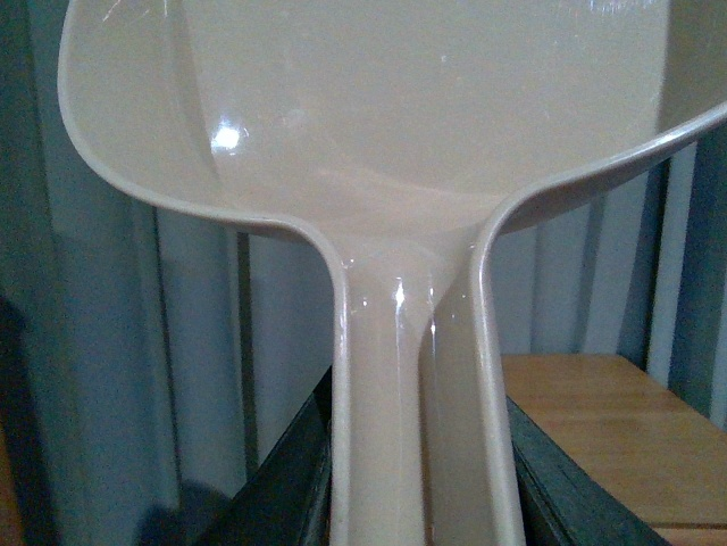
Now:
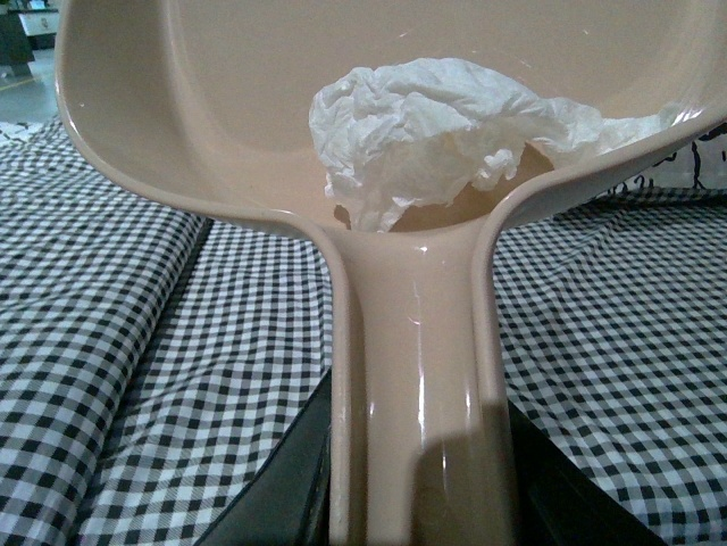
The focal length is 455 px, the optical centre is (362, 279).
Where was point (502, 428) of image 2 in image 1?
on the gripper
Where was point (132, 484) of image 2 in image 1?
out of view
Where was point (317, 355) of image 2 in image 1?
hidden
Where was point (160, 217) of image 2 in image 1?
hidden
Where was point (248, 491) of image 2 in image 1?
on the gripper
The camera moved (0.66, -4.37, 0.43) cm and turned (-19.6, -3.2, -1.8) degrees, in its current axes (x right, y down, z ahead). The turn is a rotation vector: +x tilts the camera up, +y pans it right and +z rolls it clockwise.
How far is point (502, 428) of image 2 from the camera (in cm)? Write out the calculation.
Same point in image 1: it moves with the camera, so can't triangulate
Estimated depth ≈ 7.1 cm
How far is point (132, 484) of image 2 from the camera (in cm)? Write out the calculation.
Same point in image 1: out of view, so can't triangulate
Estimated depth ≈ 37.8 cm
